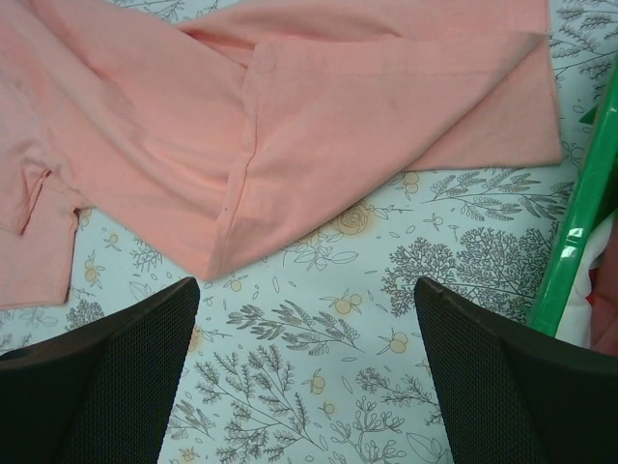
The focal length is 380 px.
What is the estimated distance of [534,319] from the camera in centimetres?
19.3

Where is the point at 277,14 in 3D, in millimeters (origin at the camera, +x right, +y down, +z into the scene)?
(-24, -167, 285)

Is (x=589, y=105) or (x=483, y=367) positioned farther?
(x=589, y=105)

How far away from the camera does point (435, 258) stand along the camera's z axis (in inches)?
10.47

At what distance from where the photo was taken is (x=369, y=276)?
0.913 feet

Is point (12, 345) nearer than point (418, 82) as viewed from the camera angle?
No

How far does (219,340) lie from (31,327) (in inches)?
8.22

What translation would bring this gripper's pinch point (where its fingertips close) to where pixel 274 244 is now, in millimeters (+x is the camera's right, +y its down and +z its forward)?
(-25, -13, 143)

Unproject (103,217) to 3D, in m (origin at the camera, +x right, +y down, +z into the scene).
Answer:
(-0.193, -0.017, 0.353)

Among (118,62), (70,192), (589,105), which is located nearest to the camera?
(589,105)

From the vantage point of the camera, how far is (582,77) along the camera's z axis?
24.7 cm

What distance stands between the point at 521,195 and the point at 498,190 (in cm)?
1.5

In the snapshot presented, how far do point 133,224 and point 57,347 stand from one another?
282 mm

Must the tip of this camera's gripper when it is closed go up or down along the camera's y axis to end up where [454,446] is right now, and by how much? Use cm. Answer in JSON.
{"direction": "down", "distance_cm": 4.1}

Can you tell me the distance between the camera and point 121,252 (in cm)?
34.5

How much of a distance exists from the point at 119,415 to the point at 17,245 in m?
0.388

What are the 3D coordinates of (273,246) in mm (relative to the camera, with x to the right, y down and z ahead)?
(-27, 7, 293)

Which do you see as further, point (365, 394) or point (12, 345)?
point (12, 345)

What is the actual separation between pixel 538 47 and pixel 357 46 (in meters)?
0.122

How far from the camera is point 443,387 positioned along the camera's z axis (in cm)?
11.6

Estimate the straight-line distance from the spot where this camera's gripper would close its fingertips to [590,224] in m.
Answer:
0.148

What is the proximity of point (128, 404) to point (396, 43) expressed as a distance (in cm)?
27.0

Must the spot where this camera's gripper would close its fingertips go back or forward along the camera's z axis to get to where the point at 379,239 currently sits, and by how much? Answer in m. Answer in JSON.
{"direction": "forward", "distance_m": 0.129}

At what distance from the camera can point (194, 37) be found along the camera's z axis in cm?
31.6

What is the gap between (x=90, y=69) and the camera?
34.1cm

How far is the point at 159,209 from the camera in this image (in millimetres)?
334

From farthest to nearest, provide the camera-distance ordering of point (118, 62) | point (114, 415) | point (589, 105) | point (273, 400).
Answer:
point (118, 62) > point (273, 400) > point (589, 105) > point (114, 415)
